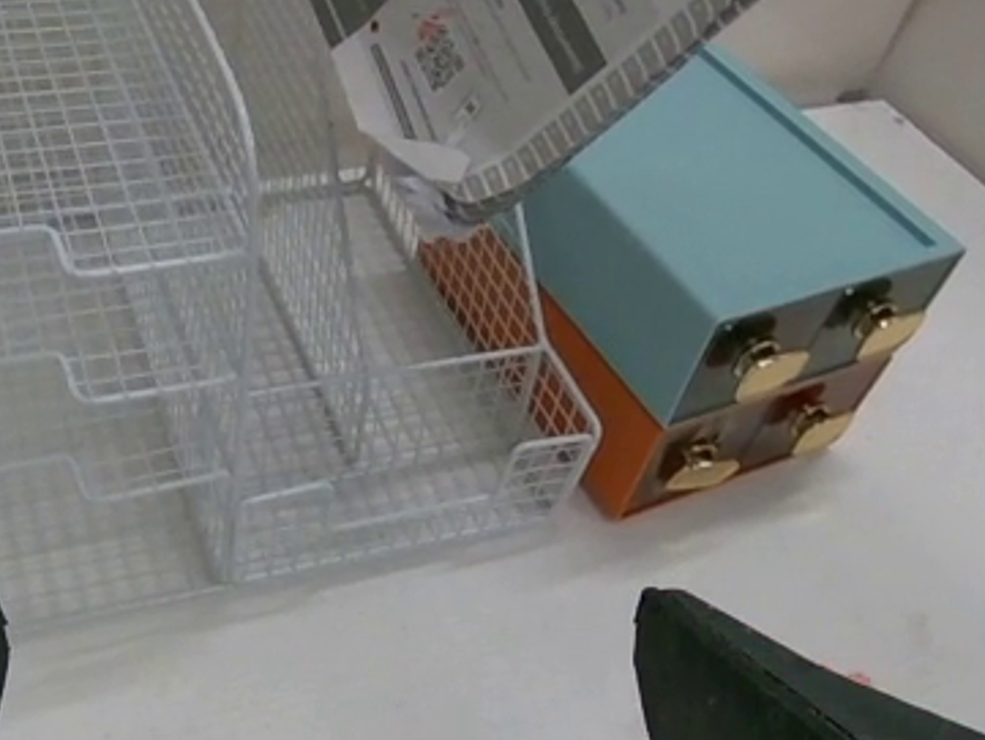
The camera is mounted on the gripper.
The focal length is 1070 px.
To blur out the gold knob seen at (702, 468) for privacy, which half of the image can stay sharp, left or right? Answer in JSON. -> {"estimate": "left"}
Which way should the gripper drift, left or right, to bump into the gold knob? Answer in JSON. -> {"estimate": "right"}
